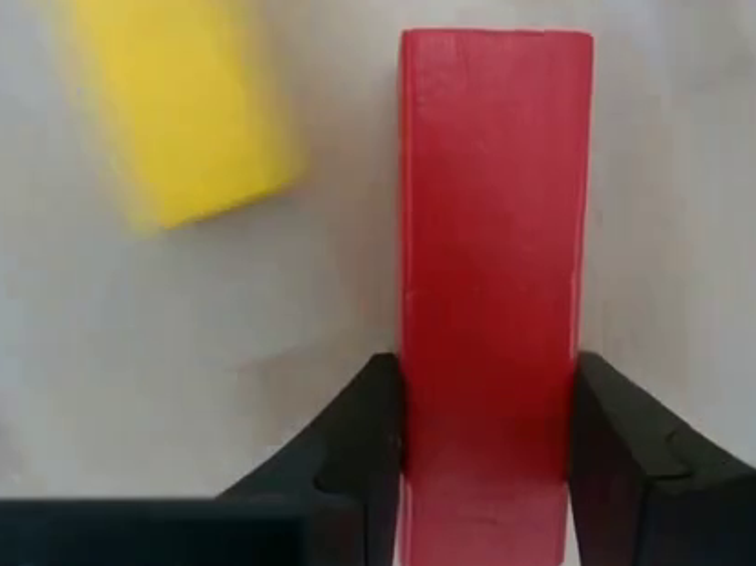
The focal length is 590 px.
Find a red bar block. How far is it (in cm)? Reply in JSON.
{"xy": [497, 84], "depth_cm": 8.1}
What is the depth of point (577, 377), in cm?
8.9
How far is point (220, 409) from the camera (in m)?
0.12
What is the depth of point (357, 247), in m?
0.12
